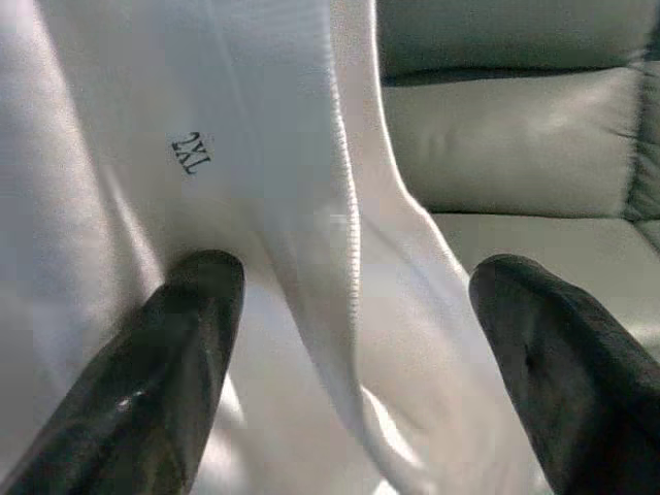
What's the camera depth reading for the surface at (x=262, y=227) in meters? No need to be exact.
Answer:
Roughly 0.09 m from the viewpoint.
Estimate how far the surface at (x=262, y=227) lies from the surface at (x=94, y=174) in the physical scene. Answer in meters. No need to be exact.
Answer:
Around 0.03 m, point to point.
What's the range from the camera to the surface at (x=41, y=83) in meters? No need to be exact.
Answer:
0.07 m from the camera.
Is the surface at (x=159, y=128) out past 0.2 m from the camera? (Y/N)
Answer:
N
